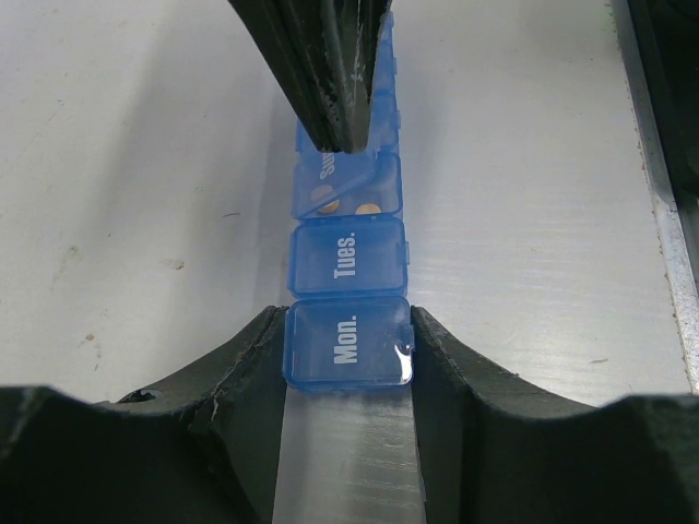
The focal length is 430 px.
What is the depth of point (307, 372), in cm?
12.8
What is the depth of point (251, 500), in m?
0.092
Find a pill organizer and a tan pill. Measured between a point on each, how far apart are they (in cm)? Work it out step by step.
Pill organizer: at (343, 343), depth: about 13.0 cm
Tan pill: at (367, 207), depth: about 14.8 cm
Offset across the image: about 4.4 cm
Depth offset = 14.8 - 13.0 = 1.8 cm
Straight-line distance = sqrt(offset across the image^2 + depth offset^2) = sqrt(4.4^2 + 1.8^2) = 4.8 cm
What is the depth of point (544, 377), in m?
0.142
